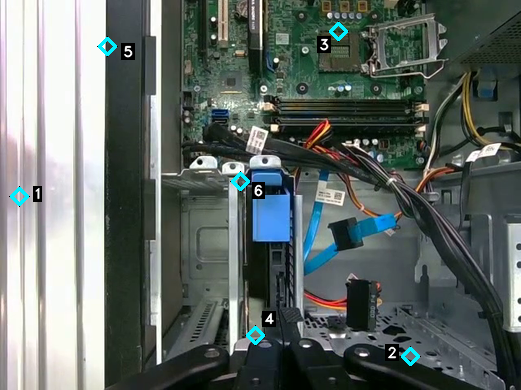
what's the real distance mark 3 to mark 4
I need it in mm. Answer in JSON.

{"result_mm": 297}

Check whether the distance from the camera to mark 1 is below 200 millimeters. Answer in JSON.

{"result": false}

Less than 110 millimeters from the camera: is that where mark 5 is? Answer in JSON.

{"result": false}

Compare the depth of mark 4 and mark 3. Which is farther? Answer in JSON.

{"result": "mark 3"}

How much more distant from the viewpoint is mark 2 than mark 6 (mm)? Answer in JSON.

{"result_mm": 52}

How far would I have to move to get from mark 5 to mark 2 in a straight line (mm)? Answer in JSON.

{"result_mm": 284}

